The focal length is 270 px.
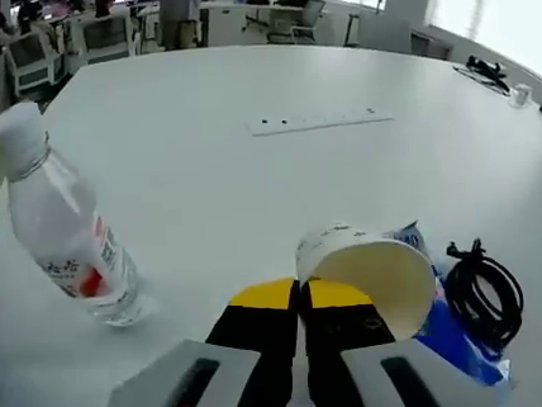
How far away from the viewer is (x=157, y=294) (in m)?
0.21

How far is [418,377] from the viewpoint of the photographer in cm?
4.9

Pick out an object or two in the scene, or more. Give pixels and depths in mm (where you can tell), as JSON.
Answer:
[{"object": "power strip", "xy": [318, 121], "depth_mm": 441}, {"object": "clear water bottle", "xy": [65, 221]}, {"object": "paper cup", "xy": [369, 271], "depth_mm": 109}]

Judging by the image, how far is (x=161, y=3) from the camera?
6.226 feet

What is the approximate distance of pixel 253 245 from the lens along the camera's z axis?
0.26m

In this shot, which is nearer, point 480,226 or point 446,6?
point 480,226

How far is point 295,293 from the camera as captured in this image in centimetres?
10.7

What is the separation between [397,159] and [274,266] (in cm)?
26.5

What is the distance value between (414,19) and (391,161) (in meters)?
2.87

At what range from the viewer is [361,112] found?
0.49m

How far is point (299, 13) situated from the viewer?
2685 mm

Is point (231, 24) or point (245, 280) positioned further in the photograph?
point (231, 24)

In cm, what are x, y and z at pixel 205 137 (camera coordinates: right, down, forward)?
(-10.0, -9.6, 38.7)

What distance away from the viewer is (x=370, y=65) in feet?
2.56

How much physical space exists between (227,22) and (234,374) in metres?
3.22

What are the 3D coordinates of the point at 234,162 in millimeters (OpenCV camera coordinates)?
(-48, -52, 346)

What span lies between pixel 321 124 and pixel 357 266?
1.201ft

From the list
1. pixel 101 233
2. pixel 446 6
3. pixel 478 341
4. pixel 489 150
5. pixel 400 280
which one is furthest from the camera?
pixel 446 6
